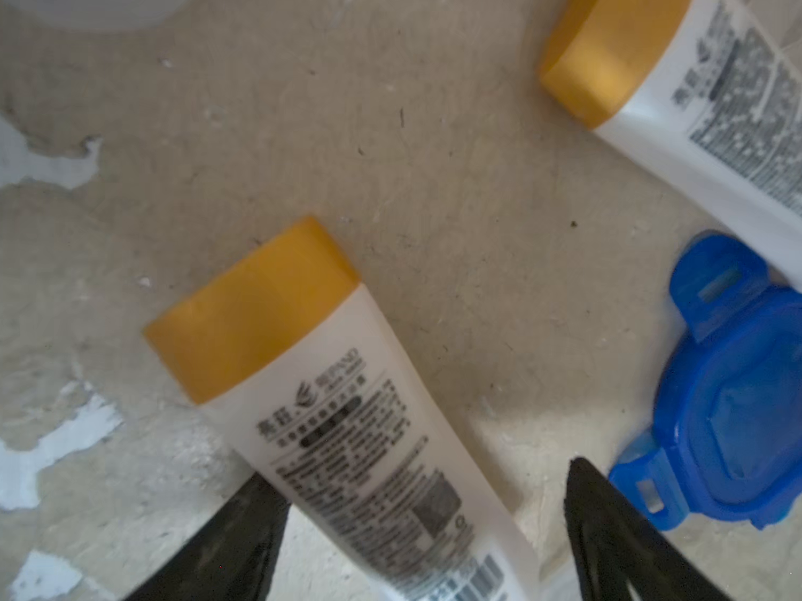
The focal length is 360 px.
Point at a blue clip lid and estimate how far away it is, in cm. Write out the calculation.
Location: (752, 402)
Endpoints: (699, 512), (780, 287)
Size in the image = √((780 − 699)² + (512 − 287)²) = 239 px
Real size ≈ 8.1 cm
Depth = focal length × real size / size in the image = 360 × 8.1 / 239 = 12.2 cm
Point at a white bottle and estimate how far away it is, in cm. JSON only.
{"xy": [663, 65], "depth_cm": 7.9}
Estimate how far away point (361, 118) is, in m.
0.09
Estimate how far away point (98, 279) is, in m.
0.08
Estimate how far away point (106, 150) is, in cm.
7.8
